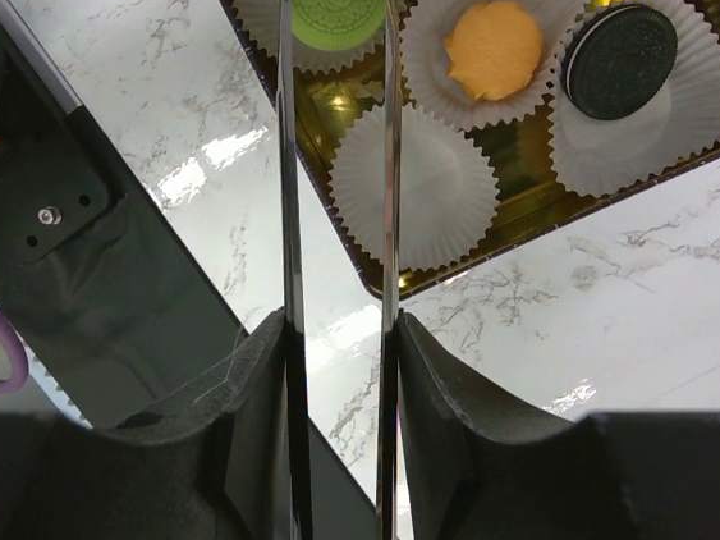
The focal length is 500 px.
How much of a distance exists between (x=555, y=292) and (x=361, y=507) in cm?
16.9

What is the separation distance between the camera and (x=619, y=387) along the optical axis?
0.271 m

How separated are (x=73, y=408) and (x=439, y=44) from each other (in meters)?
0.288

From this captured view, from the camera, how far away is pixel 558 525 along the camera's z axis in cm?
4.5

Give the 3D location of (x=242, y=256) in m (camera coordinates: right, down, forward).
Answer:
(-0.064, -0.007, 0.270)

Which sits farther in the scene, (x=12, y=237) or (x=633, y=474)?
(x=12, y=237)

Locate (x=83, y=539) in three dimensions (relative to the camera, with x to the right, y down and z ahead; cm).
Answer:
(-2.1, 2.1, 3.8)

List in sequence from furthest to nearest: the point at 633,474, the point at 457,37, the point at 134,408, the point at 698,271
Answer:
1. the point at 134,408
2. the point at 698,271
3. the point at 457,37
4. the point at 633,474

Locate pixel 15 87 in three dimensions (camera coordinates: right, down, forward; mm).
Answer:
(-176, -93, 246)

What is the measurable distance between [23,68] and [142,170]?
7.6cm

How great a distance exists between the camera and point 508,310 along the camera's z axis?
265mm

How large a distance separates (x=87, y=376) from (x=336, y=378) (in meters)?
0.147

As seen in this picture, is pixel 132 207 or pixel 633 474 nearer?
pixel 633 474

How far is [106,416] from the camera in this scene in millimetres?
296

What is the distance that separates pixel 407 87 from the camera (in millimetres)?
212

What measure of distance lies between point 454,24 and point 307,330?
16.9cm

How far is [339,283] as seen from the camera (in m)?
0.269

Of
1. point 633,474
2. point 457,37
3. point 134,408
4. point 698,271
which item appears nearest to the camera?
point 633,474

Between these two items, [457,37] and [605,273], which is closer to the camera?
[457,37]

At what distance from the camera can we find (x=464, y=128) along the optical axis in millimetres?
212

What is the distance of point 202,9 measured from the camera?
0.240 m

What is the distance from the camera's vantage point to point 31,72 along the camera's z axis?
0.816 ft

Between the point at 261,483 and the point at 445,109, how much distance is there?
0.171 m
